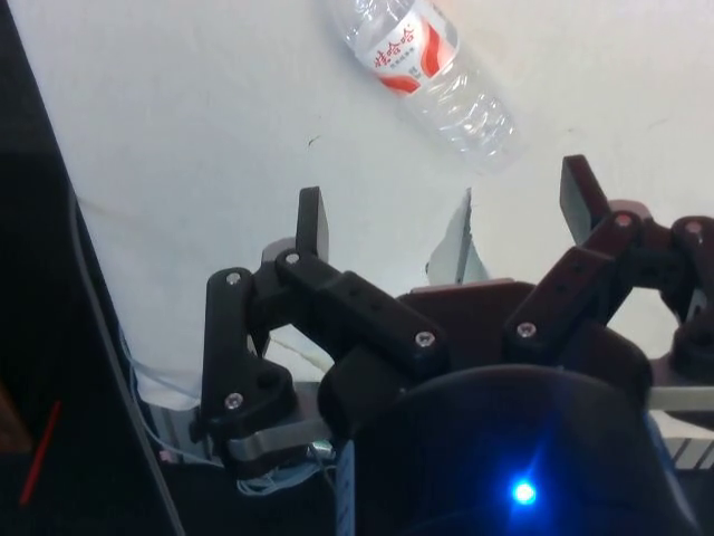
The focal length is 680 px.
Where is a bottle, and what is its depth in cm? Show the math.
Position in the image: (403, 39)
Edge pixels: (402, 98), (459, 41)
Size in pixels = √((459 - 402)² + (98 - 41)²) = 81 px
True size ≈ 5.6 cm
Distance from the camera = focal length · true size / size in pixels = 680 · 5.6 / 81 = 47.0 cm
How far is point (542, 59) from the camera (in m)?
0.55
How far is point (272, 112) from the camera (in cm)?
58.8
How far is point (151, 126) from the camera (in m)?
0.60
